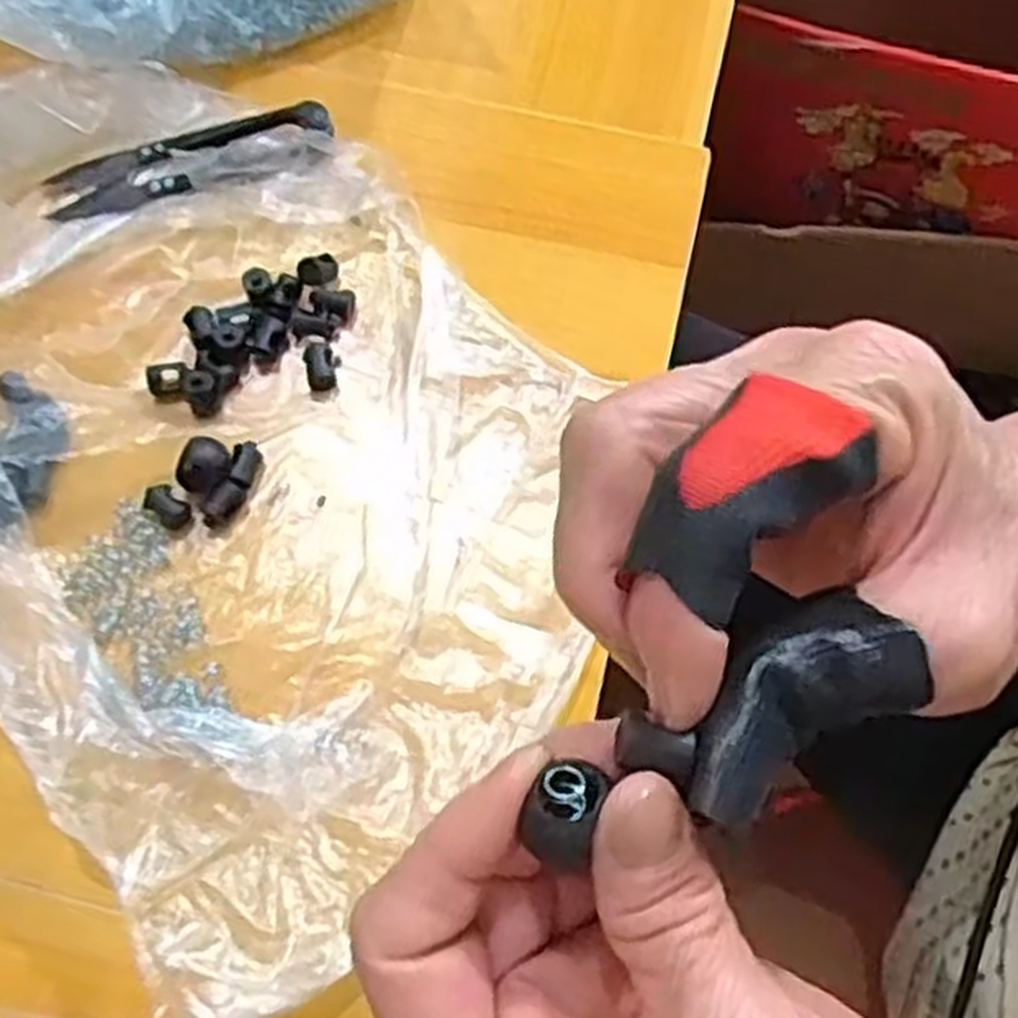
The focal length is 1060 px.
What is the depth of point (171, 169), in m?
0.369
